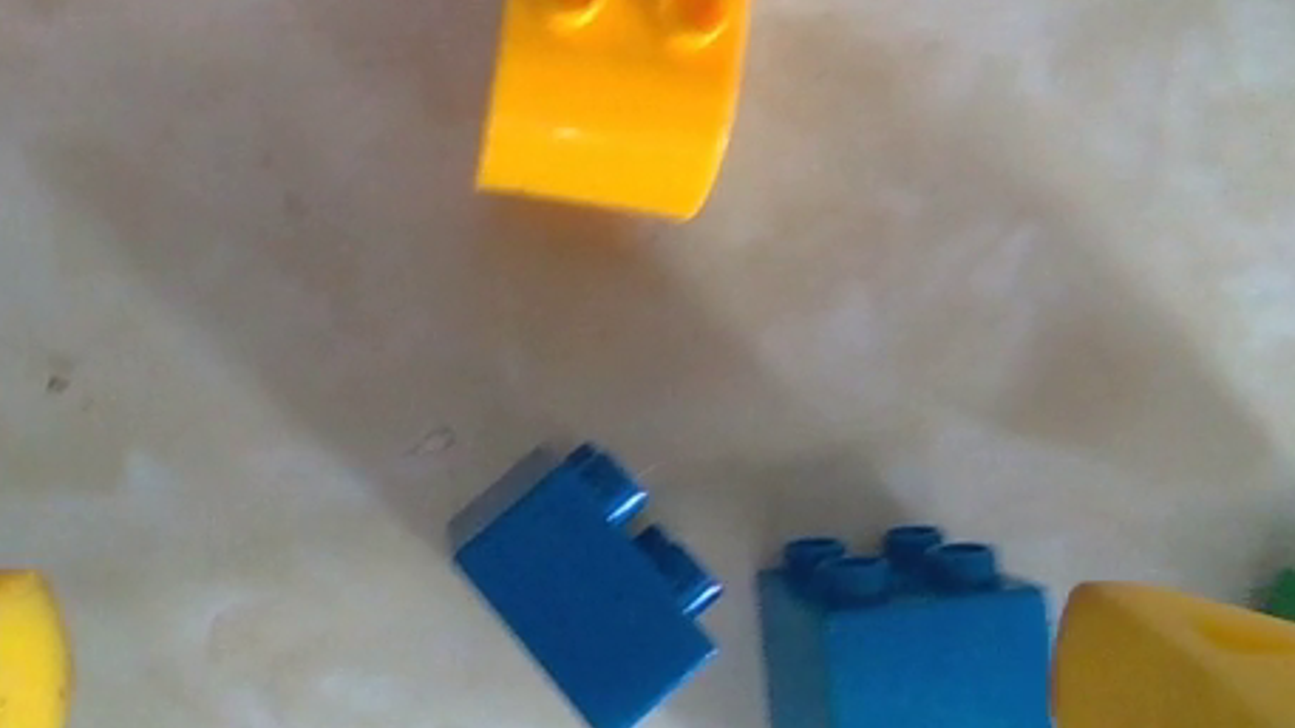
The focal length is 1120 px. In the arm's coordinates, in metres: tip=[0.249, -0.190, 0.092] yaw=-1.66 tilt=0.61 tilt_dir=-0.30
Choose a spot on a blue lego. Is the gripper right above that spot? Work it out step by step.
Blue lego: at (599, 599)
Spot straight below the gripper: (501, 549)
Gap right in the image: about 0.013 m
Gap up in the image: about -0.006 m
Image right, in the arm's axes = (cos(yaw), sin(yaw)) = (cos(-1.66), sin(-1.66)) = (-0.089, -0.996)
Image up, in the arm's axes = (-sin(yaw), cos(yaw)) = (0.996, -0.089)
Move = gap right * image right + gap up * image up = 0.013 * (-0.089, -0.996) + (-0.006) * (0.996, -0.089) = (-0.007, -0.012) m
Target = tip + move = (0.249, -0.190) + (-0.007, -0.012) = (0.242, -0.202) m
Distance to move = sqrt((-0.007)^2 + (-0.012)^2) = 0.014 m
Lined up (within 0.02 m)? 0.014 < 0.02, so yes
